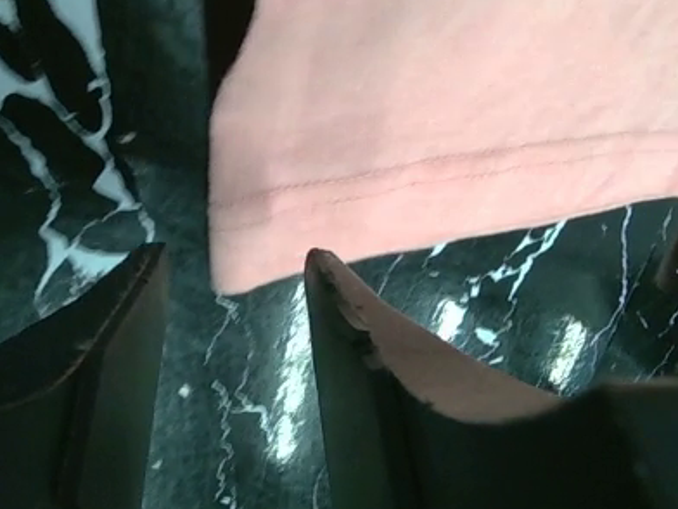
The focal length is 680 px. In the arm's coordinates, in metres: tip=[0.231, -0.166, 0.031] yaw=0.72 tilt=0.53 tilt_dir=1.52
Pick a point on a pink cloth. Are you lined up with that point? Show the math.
Pink cloth: at (524, 19)
Spot straight below the gripper: (203, 220)
Offset right in the image ≈ 0.087 m
Offset up in the image ≈ 0.043 m
Image right, in the arm's axes = (cos(yaw), sin(yaw)) = (cos(0.72), sin(0.72)) = (0.752, 0.659)
Image up, in the arm's axes = (-sin(yaw), cos(yaw)) = (-0.659, 0.752)
Move = offset right · image right + offset up · image up = 0.087 · (0.752, 0.659) + 0.043 · (-0.659, 0.752) = (0.037, 0.090) m
Target = tip + move = (0.231, -0.166) + (0.037, 0.090) = (0.268, -0.076) m
Distance to move = √(0.037² + 0.090²) = 0.097 m
Lined up (within 0.02 m)? 0.097 ≥ 0.02, so no
